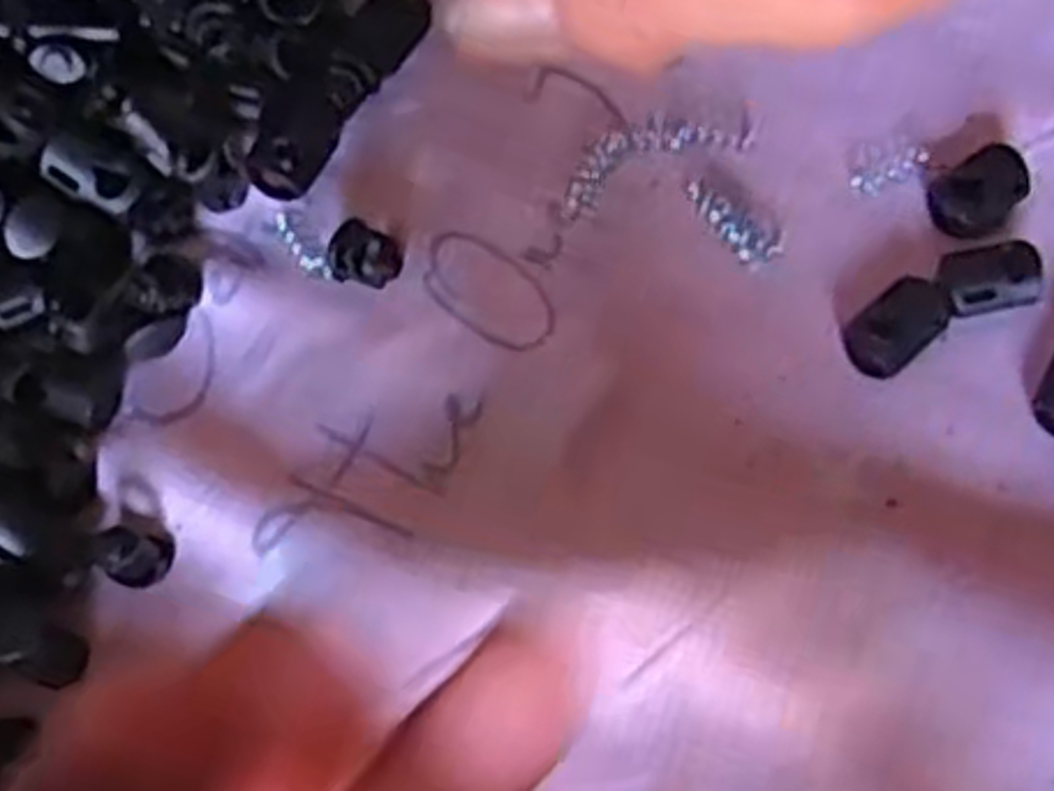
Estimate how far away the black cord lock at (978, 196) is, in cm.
28.9
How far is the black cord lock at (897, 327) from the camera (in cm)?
27.9
